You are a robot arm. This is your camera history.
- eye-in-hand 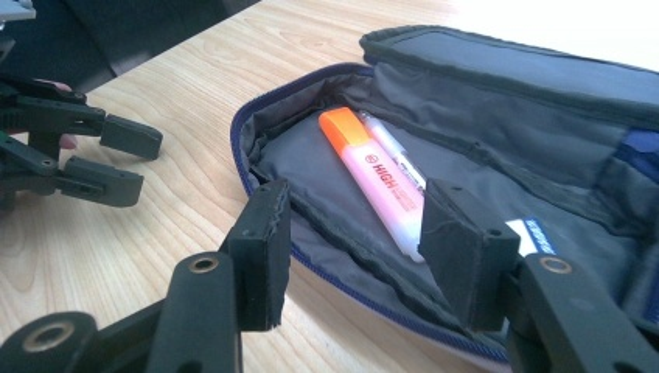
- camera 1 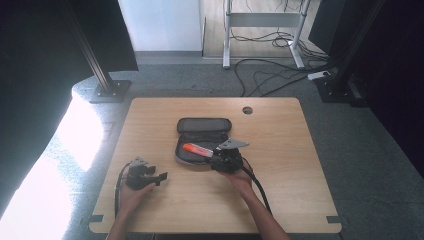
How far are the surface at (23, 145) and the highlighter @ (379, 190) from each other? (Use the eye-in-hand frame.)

Looks like 19.9 cm.

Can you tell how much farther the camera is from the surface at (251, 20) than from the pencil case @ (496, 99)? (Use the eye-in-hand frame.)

Looks like 21.6 cm.

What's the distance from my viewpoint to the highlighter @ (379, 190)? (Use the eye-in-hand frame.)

The highlighter @ (379, 190) sits about 18.1 cm away.

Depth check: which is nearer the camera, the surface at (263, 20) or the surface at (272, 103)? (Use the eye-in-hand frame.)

That's the surface at (272, 103).

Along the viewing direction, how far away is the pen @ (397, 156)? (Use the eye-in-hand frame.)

Estimated at 20.1 cm.

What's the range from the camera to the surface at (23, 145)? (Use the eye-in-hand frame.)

18.6 cm, roughly.

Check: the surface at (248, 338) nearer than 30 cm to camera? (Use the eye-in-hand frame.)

yes

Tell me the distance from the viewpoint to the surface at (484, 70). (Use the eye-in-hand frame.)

The camera is 19.5 cm from the surface at (484, 70).

